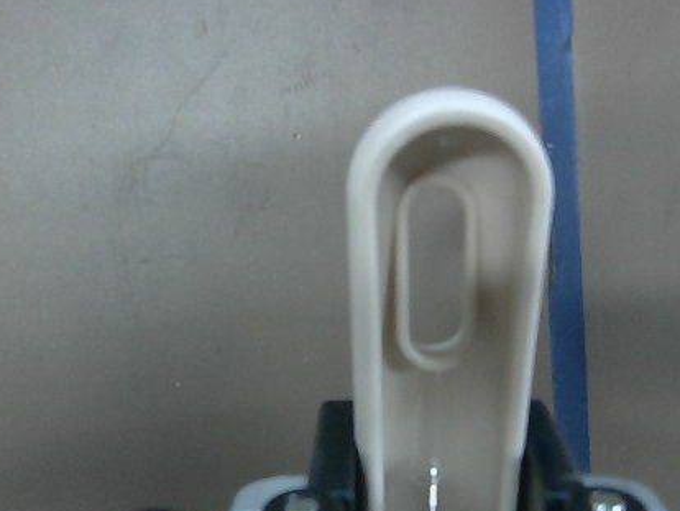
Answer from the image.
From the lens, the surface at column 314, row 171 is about 21.9 cm away.
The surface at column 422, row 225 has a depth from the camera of 21.6 cm.
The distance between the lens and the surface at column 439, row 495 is 15.4 cm.
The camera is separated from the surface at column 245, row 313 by 22.5 cm.
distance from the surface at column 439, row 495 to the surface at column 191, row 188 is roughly 11.6 cm
